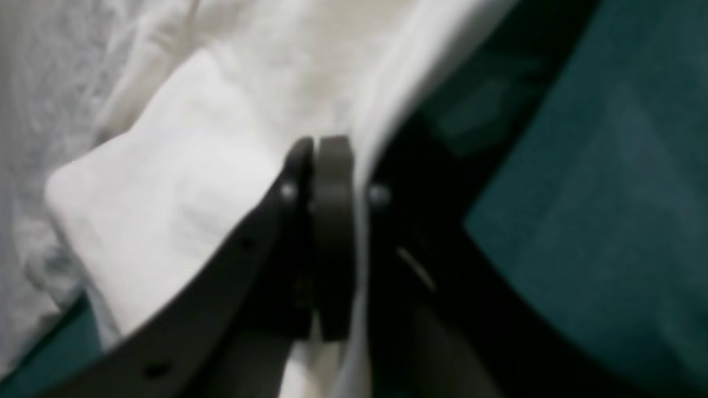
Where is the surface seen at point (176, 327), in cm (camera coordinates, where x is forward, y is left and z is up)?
(6.4, 2.4, -1.7)

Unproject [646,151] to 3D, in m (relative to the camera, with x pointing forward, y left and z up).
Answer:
(0.094, -0.058, 0.009)

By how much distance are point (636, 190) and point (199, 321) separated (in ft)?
0.279

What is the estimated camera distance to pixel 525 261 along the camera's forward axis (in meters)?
0.107

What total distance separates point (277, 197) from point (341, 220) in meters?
0.013

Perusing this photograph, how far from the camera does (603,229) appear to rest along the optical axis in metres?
0.099

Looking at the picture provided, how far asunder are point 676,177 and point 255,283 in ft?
0.264

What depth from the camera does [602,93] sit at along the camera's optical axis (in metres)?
0.098

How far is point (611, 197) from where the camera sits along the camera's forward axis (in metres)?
0.098

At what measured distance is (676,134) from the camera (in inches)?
3.56

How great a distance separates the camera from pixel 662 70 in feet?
0.299

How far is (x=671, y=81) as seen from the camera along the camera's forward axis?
0.090 metres

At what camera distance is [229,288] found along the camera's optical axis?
2.85 inches

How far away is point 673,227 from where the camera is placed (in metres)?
0.091

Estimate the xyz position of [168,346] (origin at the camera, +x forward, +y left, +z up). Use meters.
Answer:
(0.061, 0.024, -0.019)
